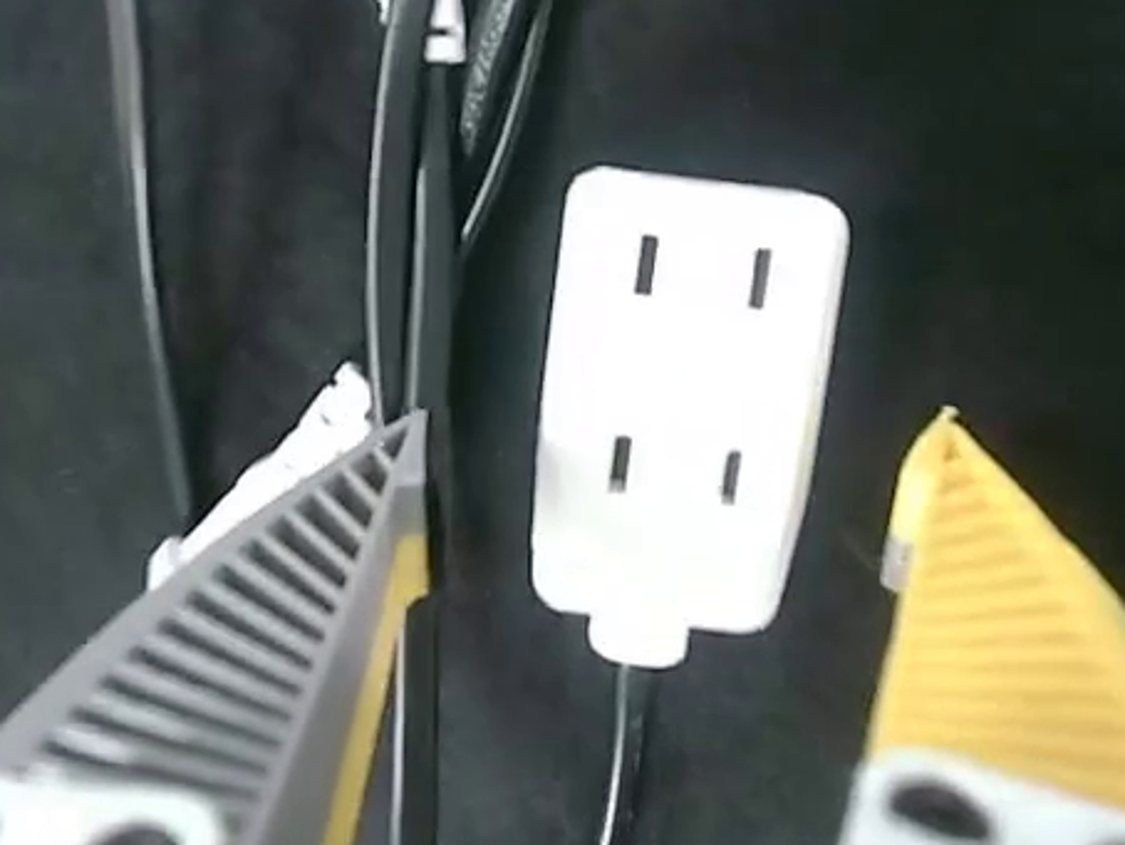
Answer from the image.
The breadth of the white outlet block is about 1 inch.
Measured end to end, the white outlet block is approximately 2 inches.
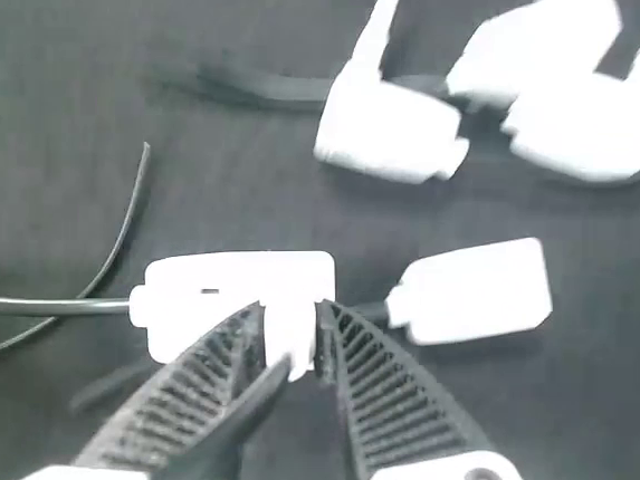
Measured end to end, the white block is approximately 2 inches.
